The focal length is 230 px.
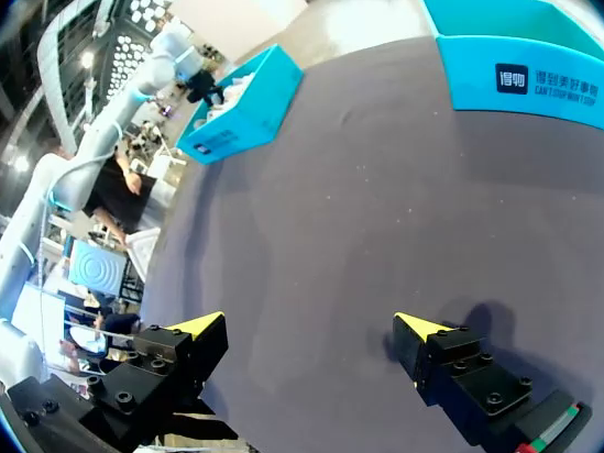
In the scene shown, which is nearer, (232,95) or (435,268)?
(435,268)

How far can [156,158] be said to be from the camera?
1.641 m

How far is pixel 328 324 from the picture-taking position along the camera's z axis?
0.296m

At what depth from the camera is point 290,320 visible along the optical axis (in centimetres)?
33.4

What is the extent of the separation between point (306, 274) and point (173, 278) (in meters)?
0.497

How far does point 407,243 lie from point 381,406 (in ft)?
0.701

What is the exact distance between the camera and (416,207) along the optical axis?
284mm

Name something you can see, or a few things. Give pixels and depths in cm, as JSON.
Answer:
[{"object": "dark table", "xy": [362, 194], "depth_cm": 34.2}]

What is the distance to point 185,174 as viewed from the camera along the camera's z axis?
0.894 m

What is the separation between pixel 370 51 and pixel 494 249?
58.6 cm

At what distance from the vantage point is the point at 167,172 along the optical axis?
169.0 cm

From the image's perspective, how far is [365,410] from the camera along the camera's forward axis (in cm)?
21.6

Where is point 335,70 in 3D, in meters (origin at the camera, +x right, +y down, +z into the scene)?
(0.087, -0.431, 0.531)

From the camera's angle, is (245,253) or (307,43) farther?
(307,43)

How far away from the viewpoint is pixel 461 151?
0.265 metres

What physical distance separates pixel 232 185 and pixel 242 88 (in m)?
0.318

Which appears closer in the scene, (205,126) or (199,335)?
(199,335)

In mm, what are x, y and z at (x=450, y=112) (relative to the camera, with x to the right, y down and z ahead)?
(244, -192, 293)
